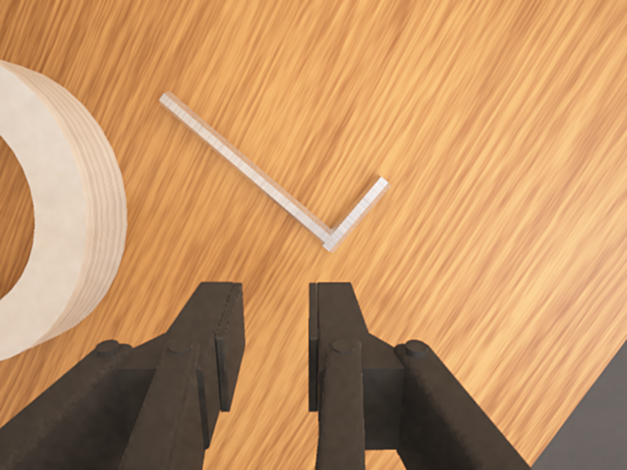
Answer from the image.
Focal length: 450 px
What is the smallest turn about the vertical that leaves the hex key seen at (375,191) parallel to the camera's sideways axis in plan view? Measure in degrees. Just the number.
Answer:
40
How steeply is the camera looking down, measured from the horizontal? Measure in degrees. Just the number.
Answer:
78
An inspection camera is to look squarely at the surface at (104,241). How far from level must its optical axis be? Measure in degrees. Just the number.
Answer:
0
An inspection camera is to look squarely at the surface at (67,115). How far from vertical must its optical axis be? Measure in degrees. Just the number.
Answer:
90
